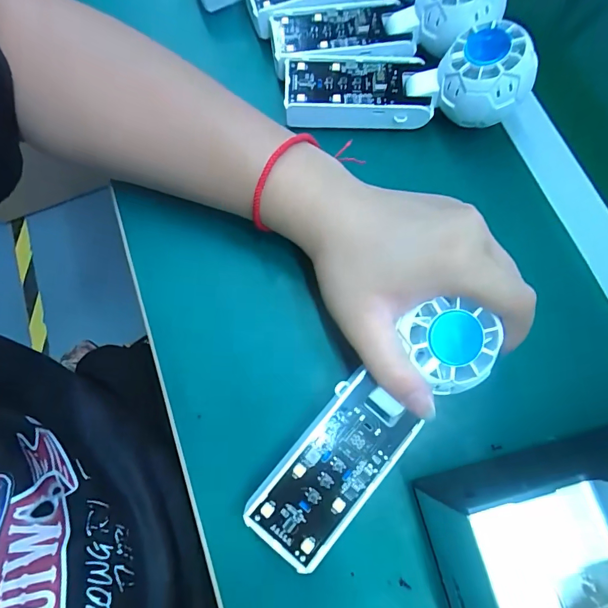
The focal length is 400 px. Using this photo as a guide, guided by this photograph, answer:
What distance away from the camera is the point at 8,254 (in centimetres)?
109.4

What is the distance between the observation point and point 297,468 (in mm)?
209

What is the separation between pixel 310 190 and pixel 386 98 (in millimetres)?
118

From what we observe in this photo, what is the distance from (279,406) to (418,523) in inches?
4.16

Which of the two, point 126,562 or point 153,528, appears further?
point 153,528

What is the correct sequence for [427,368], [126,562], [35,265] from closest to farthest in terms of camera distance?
[427,368] < [126,562] < [35,265]

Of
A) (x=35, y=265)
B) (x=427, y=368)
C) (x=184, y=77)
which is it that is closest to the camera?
(x=427, y=368)

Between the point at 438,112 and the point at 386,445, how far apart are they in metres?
0.237

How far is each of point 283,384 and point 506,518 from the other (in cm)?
13.9

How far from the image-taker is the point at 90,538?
0.827ft

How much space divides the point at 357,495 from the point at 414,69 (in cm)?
29.1

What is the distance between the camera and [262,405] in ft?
0.843

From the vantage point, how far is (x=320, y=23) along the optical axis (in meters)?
0.303

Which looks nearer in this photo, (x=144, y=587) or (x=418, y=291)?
(x=418, y=291)

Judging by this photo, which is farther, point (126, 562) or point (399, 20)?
point (399, 20)

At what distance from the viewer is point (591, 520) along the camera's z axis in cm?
16.0

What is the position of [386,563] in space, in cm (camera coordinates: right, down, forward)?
(4.7, 14.7, 22.6)

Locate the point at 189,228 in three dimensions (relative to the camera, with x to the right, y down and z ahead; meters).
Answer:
(-0.082, -0.054, 0.282)

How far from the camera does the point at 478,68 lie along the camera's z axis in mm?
261

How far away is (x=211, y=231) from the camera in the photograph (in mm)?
276

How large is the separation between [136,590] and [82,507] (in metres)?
0.070

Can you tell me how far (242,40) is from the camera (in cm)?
34.9

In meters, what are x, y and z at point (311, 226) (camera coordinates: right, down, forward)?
(0.004, -0.044, 0.226)
